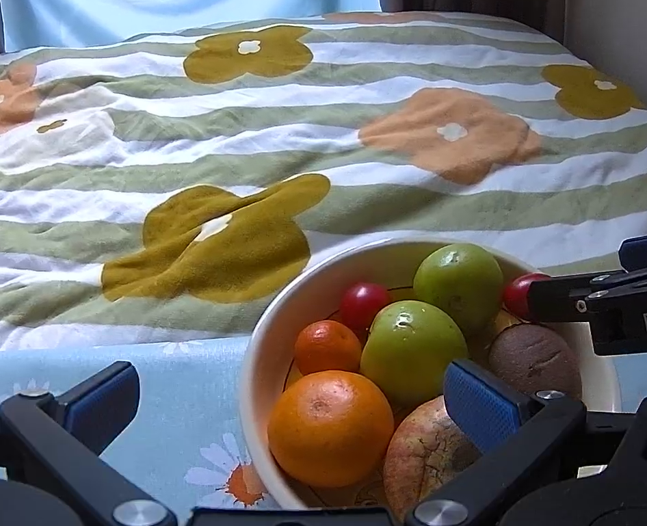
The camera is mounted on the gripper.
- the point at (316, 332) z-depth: 0.264 m
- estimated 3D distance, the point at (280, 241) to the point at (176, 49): 0.645 m
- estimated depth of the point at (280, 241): 0.599 m
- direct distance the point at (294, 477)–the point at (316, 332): 0.078 m
